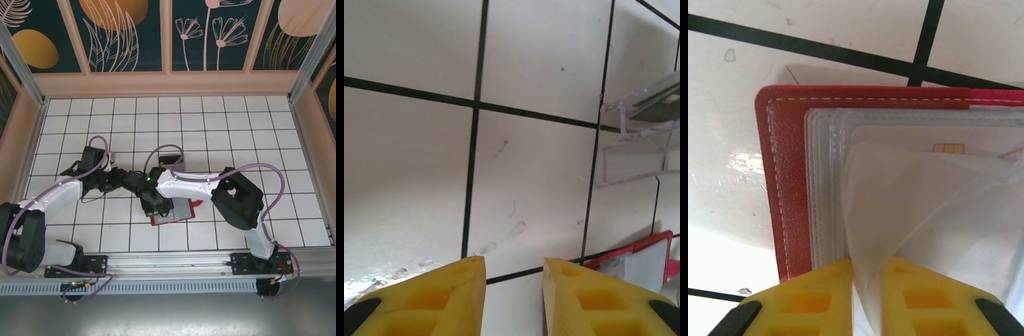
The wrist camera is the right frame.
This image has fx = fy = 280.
Query: How far left/right must the TCP travel to sit in line with the red card holder seen at [787, 182]?
Result: 2.5 centimeters left
Query: Relative to the gripper's current aim, how far over and up or down is the pale credit card seen at [952, 140]?
Result: 2.3 centimeters right, then 4.6 centimeters up
Query: Along the gripper's axis, how far is the red card holder seen at [787, 182] ahead of the jaws?
Result: Around 0.7 centimeters
